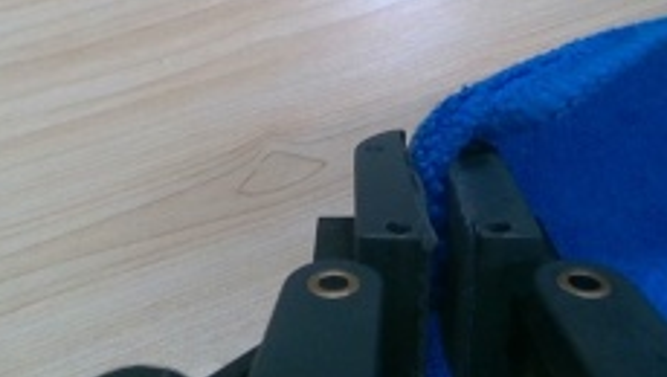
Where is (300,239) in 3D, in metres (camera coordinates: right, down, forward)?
(-0.011, 0.016, 0.205)

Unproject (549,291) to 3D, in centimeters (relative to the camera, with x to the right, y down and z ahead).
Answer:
(2.4, 1.1, 6.9)

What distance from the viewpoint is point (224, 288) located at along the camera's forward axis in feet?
0.639

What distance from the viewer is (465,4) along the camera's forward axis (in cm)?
26.8

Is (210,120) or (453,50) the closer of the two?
(210,120)

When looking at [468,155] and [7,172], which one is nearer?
[468,155]

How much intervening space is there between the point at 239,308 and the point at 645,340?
14.5 centimetres

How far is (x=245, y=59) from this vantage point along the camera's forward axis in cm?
24.5

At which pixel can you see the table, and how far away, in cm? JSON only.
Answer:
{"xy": [102, 91], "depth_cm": 23.4}

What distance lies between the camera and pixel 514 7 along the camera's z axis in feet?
0.878

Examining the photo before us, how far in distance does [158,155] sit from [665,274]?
173 millimetres

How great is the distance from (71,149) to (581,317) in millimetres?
196

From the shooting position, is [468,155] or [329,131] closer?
[468,155]

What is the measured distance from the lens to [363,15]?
261 millimetres

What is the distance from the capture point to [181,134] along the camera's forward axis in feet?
0.738

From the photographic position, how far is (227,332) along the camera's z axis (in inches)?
7.40

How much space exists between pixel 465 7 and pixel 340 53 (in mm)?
62

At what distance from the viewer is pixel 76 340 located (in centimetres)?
18.5
